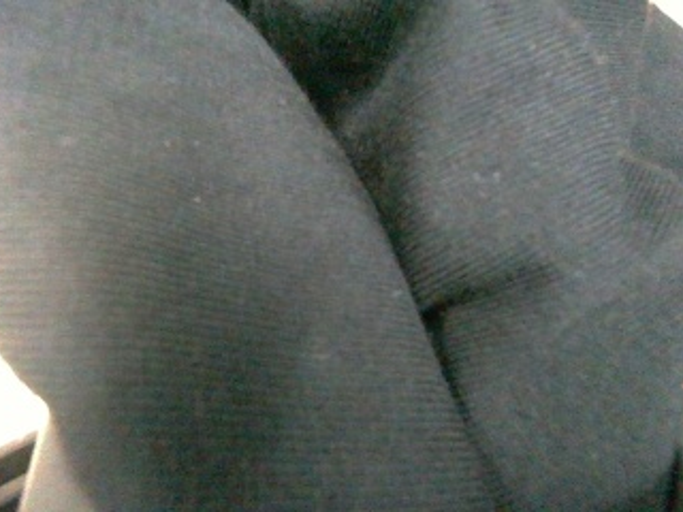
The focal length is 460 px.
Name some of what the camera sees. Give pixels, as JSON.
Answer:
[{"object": "cloth", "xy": [295, 265]}]

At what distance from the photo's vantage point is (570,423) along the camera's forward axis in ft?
0.192

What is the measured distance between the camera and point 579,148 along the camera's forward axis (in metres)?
0.060

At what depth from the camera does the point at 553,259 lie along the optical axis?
0.059 metres

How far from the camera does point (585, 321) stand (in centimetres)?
5.9

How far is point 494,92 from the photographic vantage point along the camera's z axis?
61 mm

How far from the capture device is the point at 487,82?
6.1 cm
